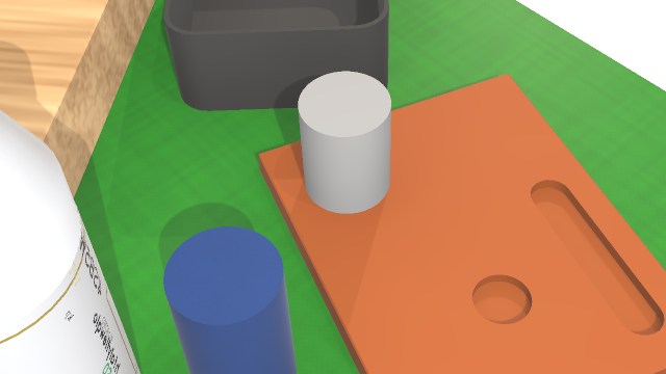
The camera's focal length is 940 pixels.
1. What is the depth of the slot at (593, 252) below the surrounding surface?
0.004m.
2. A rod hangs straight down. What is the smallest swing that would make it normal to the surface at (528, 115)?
0°.
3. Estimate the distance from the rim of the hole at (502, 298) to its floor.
0.003m.
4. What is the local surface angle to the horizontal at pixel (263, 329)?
90°.
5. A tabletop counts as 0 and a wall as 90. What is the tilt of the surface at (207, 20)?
0°.
